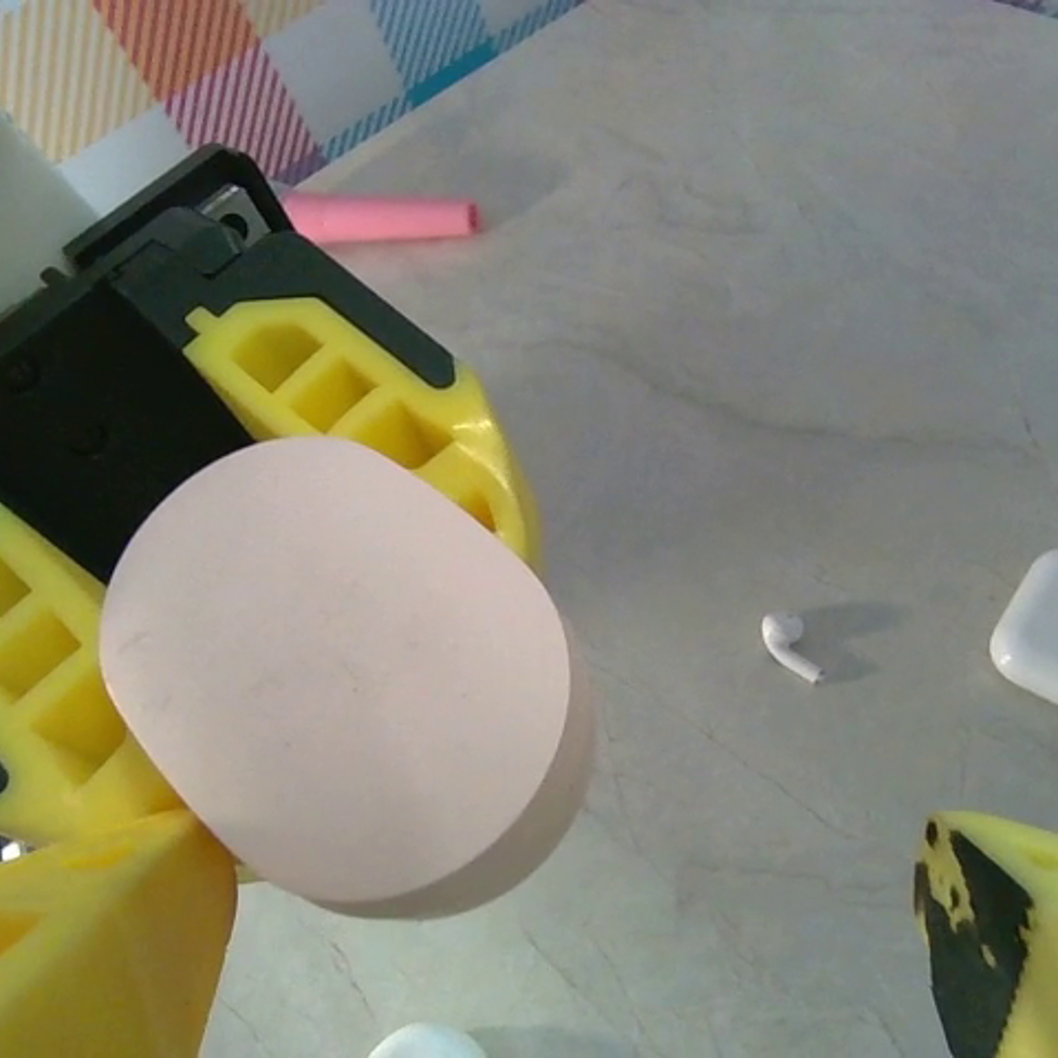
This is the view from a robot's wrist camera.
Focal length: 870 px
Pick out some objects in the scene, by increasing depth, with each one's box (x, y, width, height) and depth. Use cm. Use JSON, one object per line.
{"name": "white wireless earbud", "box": [760, 613, 64, 70], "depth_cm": 34.0}
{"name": "pink plastic tube", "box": [284, 192, 197, 53], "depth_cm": 55.8}

